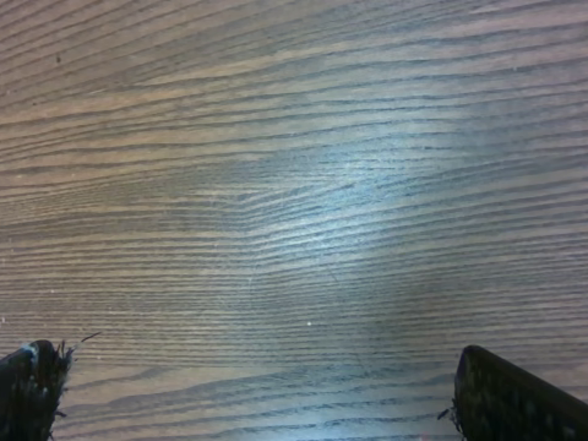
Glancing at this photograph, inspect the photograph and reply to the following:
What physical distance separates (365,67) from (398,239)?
0.284ft

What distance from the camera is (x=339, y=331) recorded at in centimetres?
19.9

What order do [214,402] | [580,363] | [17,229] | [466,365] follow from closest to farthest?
[466,365], [580,363], [214,402], [17,229]

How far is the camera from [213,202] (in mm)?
214

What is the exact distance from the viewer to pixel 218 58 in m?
0.216

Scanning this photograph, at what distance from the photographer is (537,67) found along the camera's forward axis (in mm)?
186

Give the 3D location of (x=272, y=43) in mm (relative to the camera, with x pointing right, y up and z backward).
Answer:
(-12, 94, -210)

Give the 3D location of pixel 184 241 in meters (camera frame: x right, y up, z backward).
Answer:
(-0.061, -0.012, -0.217)

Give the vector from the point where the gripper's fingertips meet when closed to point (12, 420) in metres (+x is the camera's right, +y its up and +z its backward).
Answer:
(-0.046, -0.003, 0.024)

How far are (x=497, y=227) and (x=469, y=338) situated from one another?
0.053 m

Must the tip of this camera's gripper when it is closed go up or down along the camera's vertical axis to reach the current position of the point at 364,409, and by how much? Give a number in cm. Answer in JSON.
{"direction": "down", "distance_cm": 5.8}

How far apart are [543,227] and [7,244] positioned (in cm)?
29.9

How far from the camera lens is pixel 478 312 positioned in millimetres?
188

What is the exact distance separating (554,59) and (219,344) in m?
0.211

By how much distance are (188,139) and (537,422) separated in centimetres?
19.5

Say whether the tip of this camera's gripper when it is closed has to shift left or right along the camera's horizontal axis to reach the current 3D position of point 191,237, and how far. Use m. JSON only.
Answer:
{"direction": "left", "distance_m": 0.049}

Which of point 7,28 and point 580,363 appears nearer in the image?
point 580,363

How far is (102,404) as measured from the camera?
224 millimetres

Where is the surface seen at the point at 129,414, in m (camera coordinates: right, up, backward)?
(-0.094, -0.111, -0.221)

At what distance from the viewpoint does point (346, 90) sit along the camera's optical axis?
0.202 meters

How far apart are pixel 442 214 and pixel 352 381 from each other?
0.092m

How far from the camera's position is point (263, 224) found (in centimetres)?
20.8

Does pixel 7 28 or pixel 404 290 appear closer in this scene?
pixel 404 290

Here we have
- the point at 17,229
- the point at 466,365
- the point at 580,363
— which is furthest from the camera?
the point at 17,229

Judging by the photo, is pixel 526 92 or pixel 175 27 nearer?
pixel 526 92

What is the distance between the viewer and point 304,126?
20.6 cm

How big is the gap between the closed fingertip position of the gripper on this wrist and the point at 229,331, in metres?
0.122
